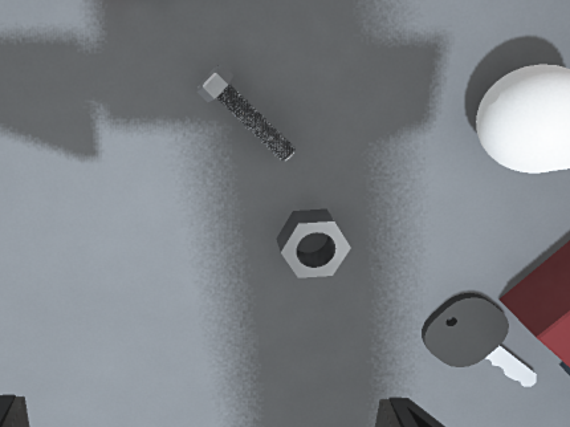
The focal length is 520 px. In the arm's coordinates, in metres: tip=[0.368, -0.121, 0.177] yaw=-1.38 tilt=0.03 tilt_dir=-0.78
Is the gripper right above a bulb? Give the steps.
Bulb: at (553, 126)
Spot straight below the gripper: (199, 226)
Offset right in the picture ≈ 0.089 m
Offset up in the picture ≈ 0.042 m
Picture right, in the arm's axes = (cos(yaw), sin(yaw)) = (cos(-1.38), sin(-1.38)) = (0.190, -0.982)
Picture up, in the arm's axes = (-sin(yaw), cos(yaw)) = (0.982, 0.190)
Move = offset right × picture right + offset up × picture up = 0.089 × (0.190, -0.982) + 0.042 × (0.982, 0.190) = (0.058, -0.079) m
Goal = tip + move = (0.368, -0.121) + (0.058, -0.079) = (0.426, -0.200) m
Distance to move = √(0.058² + (-0.079)²) = 0.098 m
Lined up (within 0.02 m)? 0.098 ≥ 0.02, so no
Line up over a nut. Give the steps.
Nut: at (318, 257)
Spot straight below the gripper: (199, 226)
Offset right in the picture ≈ 0.039 m
Offset up in the picture ≈ -0.009 m
Picture right, in the arm's axes = (cos(yaw), sin(yaw)) = (cos(-1.38), sin(-1.38)) = (0.190, -0.982)
Picture up, in the arm's axes = (-sin(yaw), cos(yaw)) = (0.982, 0.190)
Move = offset right × picture right + offset up × picture up = 0.039 × (0.190, -0.982) + (-0.009) × (0.982, 0.190) = (-0.001, -0.040) m
Goal = tip + move = (0.368, -0.121) + (-0.001, -0.040) = (0.367, -0.161) m
Distance to move = √((-0.001)² + (-0.040)²) = 0.040 m
Lined up to begin with (within 0.02 m)? 0.040 ≥ 0.02, so no
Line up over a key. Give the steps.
Key: at (472, 336)
Spot straight below the gripper: (199, 226)
Offset right in the picture ≈ 0.098 m
Offset up in the picture ≈ -0.041 m
Picture right, in the arm's axes = (cos(yaw), sin(yaw)) = (cos(-1.38), sin(-1.38)) = (0.190, -0.982)
Picture up, in the arm's axes = (-sin(yaw), cos(yaw)) = (0.982, 0.190)
Move = offset right × picture right + offset up × picture up = 0.098 × (0.190, -0.982) + (-0.041) × (0.982, 0.190) = (-0.022, -0.104) m
Goal = tip + move = (0.368, -0.121) + (-0.022, -0.104) = (0.346, -0.225) m
Distance to move = √((-0.022)² + (-0.104)²) = 0.106 m
Lined up to begin with (within 0.02 m)? 0.106 ≥ 0.02, so no
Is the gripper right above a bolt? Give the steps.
Bolt: at (244, 110)
Spot straight below the gripper: (199, 226)
Offset right in the picture ≈ 0.013 m
Offset up in the picture ≈ 0.040 m
Picture right, in the arm's axes = (cos(yaw), sin(yaw)) = (cos(-1.38), sin(-1.38)) = (0.190, -0.982)
Picture up, in the arm's axes = (-sin(yaw), cos(yaw)) = (0.982, 0.190)
Move = offset right × picture right + offset up × picture up = 0.013 × (0.190, -0.982) + 0.040 × (0.982, 0.190) = (0.042, -0.005) m
Goal = tip + move = (0.368, -0.121) + (0.042, -0.005) = (0.410, -0.126) m
Distance to move = √(0.042² + (-0.005)²) = 0.042 m
Lined up (within 0.02 m)? 0.042 ≥ 0.02, so no
